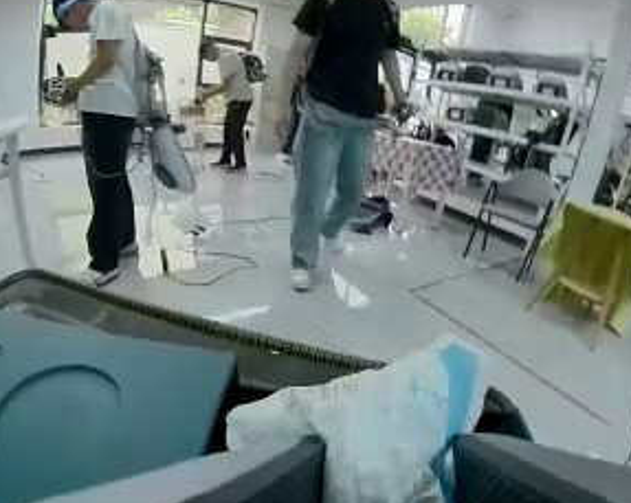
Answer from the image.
- Please tell me the depth of the point at <100, 381> as seen from the camera. Answer in metres. Leave out the unit.
= 0.17
- Let me know the depth of the point at <97, 405>. Answer in metres. Leave out the unit.
= 0.16
- What's the distance to the point at <506, 238> from the camera position, in metres? Leave out the unit.
= 3.05
- What's the distance from my viewpoint to the point at <326, 337>, in metres? Leave out the unit.
= 1.39
- How far does the point at <528, 407> lie from the point of view of this shot, in metres? Leave out the unit.
= 1.04
